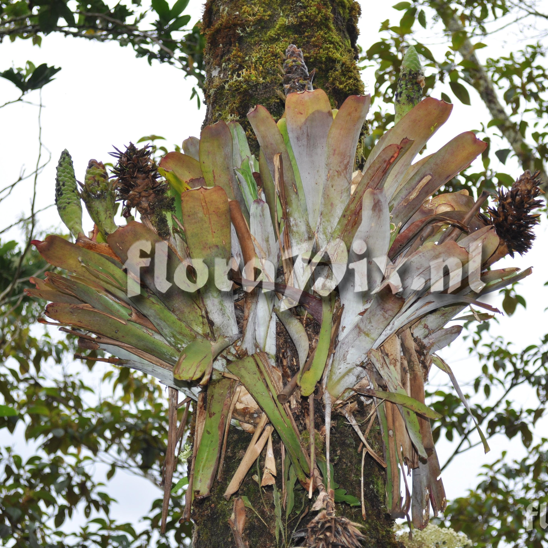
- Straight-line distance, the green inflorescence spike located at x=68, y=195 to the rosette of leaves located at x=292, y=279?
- The distance is about 0.461 m.
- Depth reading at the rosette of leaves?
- Roughly 1.165 m.
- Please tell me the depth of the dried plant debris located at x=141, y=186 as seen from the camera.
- It's 1.242 m away.
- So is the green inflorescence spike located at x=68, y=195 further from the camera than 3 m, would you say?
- nope
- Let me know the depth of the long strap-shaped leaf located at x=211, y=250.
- Roughly 1.110 m.
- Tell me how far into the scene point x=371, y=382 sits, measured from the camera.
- The camera is 1.192 m from point x=371, y=382.
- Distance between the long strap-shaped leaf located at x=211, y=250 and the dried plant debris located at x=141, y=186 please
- 0.219 m
